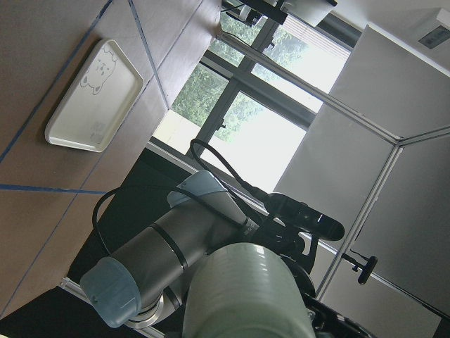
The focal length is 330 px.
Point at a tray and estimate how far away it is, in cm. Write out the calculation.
Pixel: (94, 107)
Endpoints: (70, 146), (125, 56)
Size in the image = √((125 − 70)² + (146 − 56)²) = 105 px
Physical size ≈ 22.4 cm
Distance = focal length × physical size / size in the image = 330 × 22.4 / 105 = 70.4 cm
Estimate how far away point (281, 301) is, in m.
0.143
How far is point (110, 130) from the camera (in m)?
0.859
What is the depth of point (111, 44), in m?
0.611
